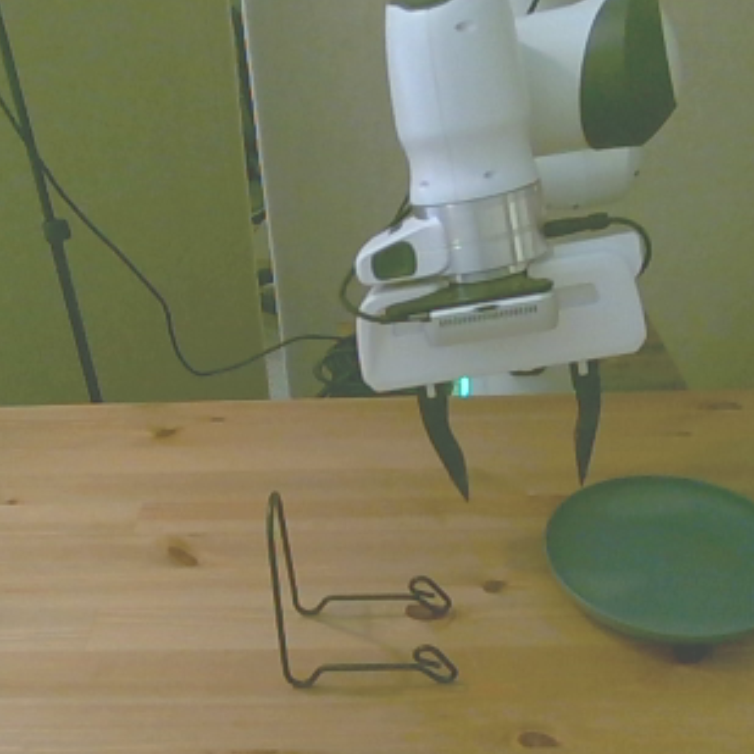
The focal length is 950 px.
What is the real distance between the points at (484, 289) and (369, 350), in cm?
9.4
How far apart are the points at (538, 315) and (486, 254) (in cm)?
6.4
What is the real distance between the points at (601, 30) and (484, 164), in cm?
12.2
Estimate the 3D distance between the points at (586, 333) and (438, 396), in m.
0.12
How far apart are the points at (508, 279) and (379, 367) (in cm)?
11.2
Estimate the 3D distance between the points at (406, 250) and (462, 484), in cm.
18.7
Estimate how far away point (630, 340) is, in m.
0.65
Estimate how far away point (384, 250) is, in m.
0.64
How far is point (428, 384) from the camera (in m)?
0.69
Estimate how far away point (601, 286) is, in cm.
63.9
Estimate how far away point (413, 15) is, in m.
0.57
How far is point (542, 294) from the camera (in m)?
0.65
